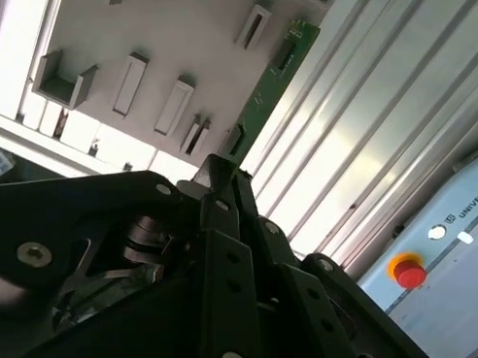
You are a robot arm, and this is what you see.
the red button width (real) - 3.1 cm
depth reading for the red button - 39.3 cm
